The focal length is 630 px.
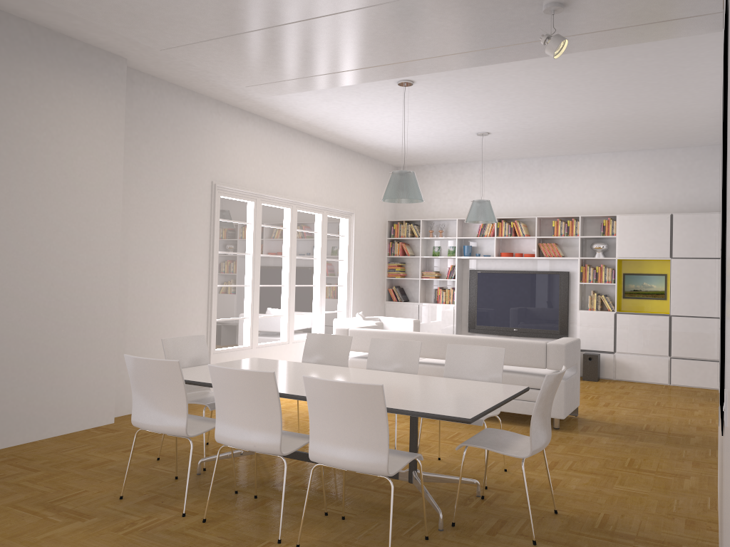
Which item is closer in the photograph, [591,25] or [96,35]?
[591,25]

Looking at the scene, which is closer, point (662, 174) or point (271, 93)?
point (271, 93)

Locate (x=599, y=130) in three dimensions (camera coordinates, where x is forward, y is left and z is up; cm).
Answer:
(851, -316, 175)

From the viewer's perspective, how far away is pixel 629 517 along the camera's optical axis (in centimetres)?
392

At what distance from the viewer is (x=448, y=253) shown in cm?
1107

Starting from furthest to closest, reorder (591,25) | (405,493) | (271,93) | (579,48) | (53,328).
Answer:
(271,93), (53,328), (579,48), (591,25), (405,493)

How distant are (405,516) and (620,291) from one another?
7008 millimetres

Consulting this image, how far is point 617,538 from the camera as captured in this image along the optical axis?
3601 millimetres

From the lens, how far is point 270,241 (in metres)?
8.48

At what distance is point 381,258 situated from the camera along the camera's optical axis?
36.7ft

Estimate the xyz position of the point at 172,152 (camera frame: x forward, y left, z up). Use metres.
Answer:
(6.86, 2.09, 1.17)

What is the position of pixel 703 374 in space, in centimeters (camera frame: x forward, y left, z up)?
(888, -475, -161)

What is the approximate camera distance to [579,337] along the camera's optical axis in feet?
31.8

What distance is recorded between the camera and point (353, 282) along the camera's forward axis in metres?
10.4

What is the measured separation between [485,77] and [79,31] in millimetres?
3802

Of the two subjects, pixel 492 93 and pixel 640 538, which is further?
pixel 492 93

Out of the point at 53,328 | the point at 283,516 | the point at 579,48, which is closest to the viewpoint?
the point at 283,516

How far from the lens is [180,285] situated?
6.99 m

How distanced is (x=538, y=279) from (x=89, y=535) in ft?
26.7

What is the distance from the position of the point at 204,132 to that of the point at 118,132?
1379mm

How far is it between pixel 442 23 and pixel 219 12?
5.31 ft

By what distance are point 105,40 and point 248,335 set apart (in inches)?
153

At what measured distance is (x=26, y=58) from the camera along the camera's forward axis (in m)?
5.21
